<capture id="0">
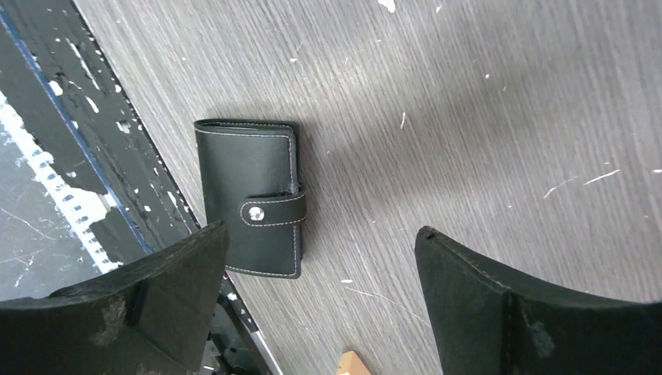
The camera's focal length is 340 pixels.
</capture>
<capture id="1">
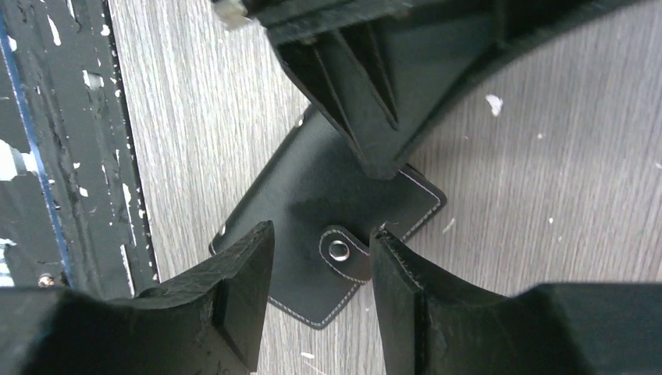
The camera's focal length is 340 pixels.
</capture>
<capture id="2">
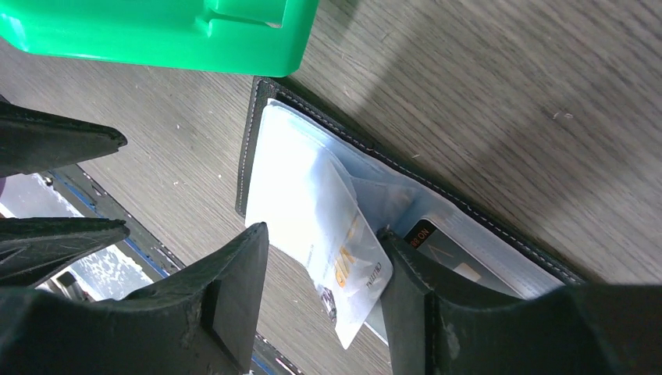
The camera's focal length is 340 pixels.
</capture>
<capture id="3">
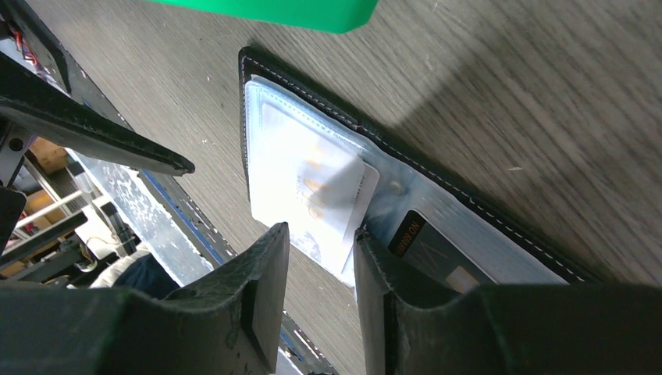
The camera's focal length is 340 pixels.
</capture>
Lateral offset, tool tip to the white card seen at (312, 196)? Left: 0.3 centimeters.
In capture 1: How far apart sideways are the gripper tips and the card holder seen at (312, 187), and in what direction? Left: 0.4 centimeters.
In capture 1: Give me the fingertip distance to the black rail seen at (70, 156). 16.1 centimeters.
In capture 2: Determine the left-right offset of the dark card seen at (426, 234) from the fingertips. Right: 4.3 centimeters.
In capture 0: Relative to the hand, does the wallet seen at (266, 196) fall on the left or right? Left.
